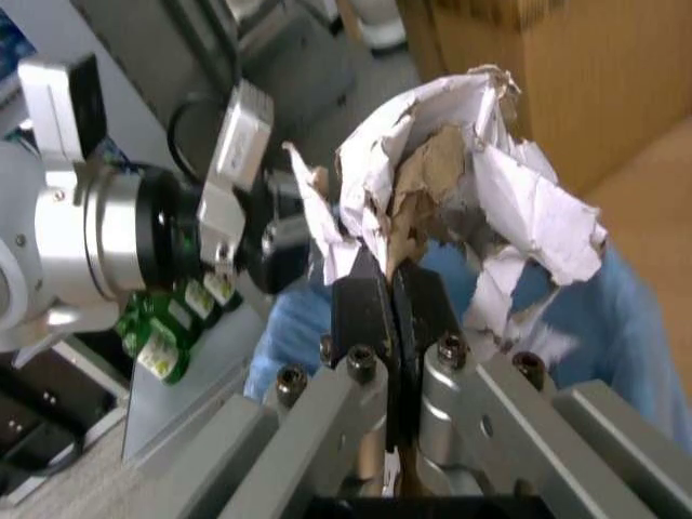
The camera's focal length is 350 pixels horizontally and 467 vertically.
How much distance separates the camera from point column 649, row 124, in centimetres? I'd estimate 64.3 cm.
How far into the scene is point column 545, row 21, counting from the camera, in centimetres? That's 50.2 cm.
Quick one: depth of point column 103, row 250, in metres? Looks like 0.220 m.
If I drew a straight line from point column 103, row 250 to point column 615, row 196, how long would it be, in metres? My estimate is 0.758 m.
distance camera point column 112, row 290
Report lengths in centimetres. About 23.2 cm from the camera.
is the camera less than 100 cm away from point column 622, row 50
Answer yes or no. yes
